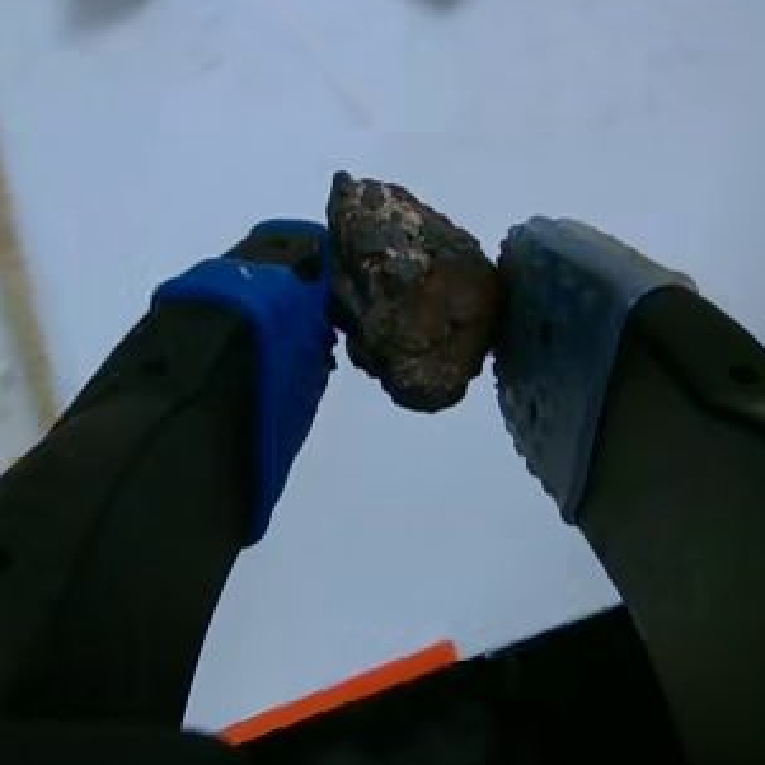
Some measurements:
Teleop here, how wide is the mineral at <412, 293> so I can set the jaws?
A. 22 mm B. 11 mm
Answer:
A.
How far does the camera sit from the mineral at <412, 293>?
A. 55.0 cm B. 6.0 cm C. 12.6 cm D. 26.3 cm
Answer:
C.
